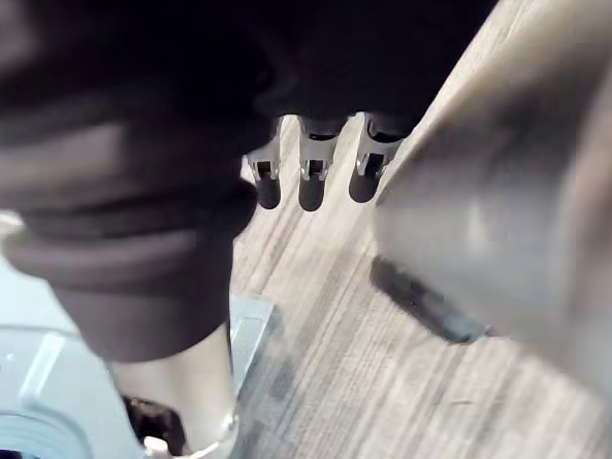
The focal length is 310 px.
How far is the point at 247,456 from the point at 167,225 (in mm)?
569

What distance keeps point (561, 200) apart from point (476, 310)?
0.042m

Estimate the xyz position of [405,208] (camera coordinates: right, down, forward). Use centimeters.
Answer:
(3.5, -0.7, 10.9)

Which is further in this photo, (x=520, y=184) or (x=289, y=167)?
(x=289, y=167)

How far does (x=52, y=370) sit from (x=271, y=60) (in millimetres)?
248

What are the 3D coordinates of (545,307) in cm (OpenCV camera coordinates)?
(6.1, 2.0, 7.9)

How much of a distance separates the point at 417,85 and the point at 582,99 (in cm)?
3.8

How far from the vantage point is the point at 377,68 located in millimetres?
66

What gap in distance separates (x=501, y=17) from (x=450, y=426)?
65.1cm

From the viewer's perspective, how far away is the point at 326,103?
0.074m

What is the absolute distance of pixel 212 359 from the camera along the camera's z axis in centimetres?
6.7

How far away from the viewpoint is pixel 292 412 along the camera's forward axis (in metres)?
0.479

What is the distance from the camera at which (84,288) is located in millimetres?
50

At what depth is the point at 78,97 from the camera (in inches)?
1.62

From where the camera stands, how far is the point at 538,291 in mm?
79

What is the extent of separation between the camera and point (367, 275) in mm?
492

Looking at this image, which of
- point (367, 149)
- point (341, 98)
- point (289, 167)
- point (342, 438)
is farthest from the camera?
point (289, 167)

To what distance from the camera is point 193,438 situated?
0.237 ft

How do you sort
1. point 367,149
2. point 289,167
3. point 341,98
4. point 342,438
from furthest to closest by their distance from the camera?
1. point 289,167
2. point 342,438
3. point 367,149
4. point 341,98

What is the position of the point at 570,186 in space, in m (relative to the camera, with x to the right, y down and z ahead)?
(0.061, -0.010, 0.072)

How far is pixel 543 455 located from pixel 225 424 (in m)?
0.488

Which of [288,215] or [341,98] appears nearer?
[341,98]

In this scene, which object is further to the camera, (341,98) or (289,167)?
(289,167)
